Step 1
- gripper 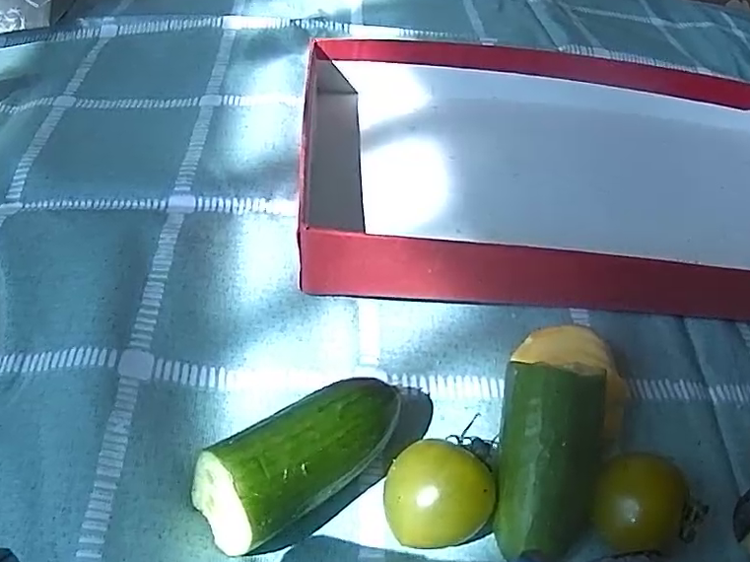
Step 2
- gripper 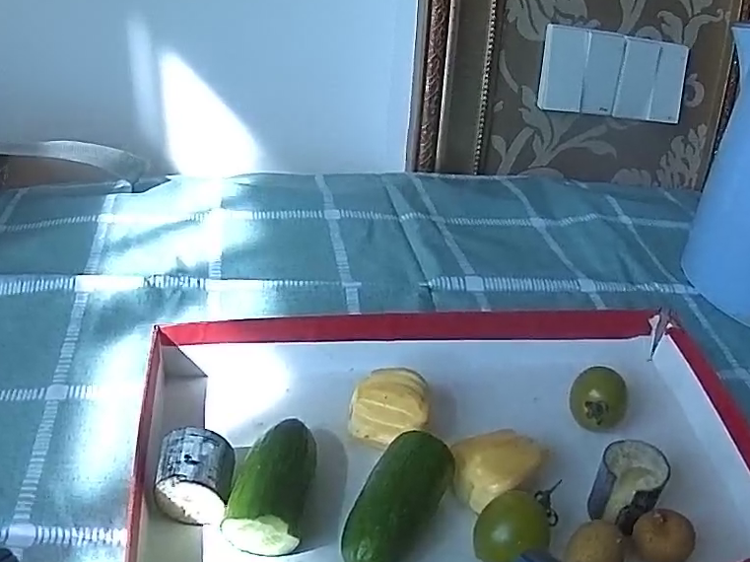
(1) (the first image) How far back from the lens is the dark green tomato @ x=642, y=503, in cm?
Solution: 20.5cm
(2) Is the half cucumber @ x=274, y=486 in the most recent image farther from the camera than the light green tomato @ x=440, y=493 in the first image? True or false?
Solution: True
